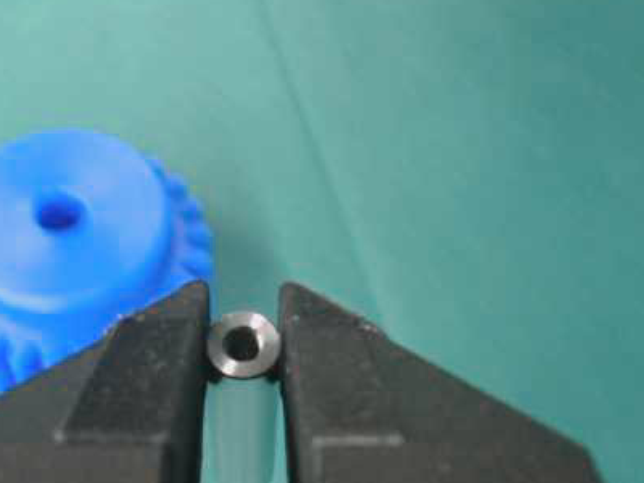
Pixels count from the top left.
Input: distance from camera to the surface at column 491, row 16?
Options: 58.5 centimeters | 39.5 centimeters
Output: 39.5 centimeters
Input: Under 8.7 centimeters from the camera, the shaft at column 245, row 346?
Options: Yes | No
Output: No
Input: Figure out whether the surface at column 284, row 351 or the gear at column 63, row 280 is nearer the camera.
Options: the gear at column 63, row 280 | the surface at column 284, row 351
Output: the surface at column 284, row 351
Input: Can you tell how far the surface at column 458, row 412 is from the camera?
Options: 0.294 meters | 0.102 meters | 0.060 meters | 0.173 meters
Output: 0.102 meters
